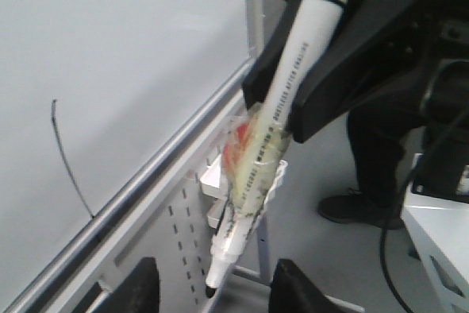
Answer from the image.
Fingers closer to the stroke at <68, 164> or the white marker at <259, 158>?
The white marker.
